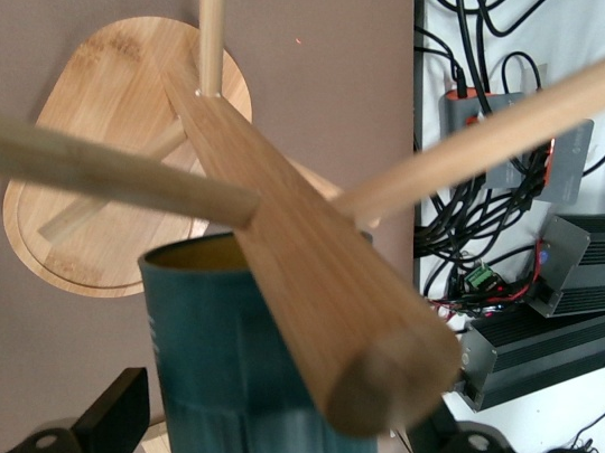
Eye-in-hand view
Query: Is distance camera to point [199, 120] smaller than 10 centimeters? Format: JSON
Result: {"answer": false}
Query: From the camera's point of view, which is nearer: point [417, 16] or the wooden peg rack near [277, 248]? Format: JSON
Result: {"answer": "wooden peg rack near [277, 248]"}
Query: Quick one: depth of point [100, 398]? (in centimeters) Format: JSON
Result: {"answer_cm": 12.6}
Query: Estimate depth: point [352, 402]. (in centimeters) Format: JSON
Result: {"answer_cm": 6.4}
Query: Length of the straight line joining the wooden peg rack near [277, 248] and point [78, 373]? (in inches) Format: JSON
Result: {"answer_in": 14.9}
